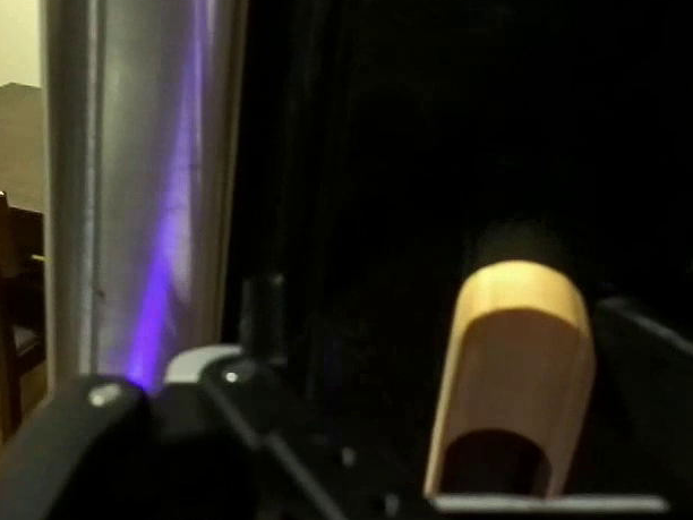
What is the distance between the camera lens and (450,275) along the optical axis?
0.176 m

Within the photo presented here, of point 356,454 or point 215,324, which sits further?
point 215,324

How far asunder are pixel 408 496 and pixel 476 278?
80mm

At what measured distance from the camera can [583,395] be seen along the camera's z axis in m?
0.153

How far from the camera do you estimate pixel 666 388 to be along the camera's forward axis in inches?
5.42

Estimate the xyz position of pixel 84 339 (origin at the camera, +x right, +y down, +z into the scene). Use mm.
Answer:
(-61, 18, 190)

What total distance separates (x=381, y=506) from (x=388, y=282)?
9.4 centimetres

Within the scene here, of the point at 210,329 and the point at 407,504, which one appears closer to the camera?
the point at 407,504

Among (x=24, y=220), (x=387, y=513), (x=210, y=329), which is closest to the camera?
(x=387, y=513)

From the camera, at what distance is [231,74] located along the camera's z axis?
158mm

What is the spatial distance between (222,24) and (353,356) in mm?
78

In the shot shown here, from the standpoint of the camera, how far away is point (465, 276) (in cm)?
17.3

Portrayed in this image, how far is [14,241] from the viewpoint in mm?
1813

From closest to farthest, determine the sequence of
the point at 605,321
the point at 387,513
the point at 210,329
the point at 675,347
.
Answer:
the point at 387,513 → the point at 675,347 → the point at 605,321 → the point at 210,329

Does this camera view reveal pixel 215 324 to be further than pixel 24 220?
No

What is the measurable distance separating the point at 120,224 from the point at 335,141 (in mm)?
49

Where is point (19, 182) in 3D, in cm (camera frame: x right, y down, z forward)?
(-80.3, -18.9, 198.9)

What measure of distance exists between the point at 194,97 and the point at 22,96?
2927 mm

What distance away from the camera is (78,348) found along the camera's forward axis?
7.54 inches

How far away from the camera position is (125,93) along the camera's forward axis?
0.162 metres

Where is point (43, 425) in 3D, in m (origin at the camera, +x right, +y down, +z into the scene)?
(-0.040, 0.022, 0.107)

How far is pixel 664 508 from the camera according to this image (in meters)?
0.101

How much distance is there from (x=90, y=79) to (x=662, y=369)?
119 mm
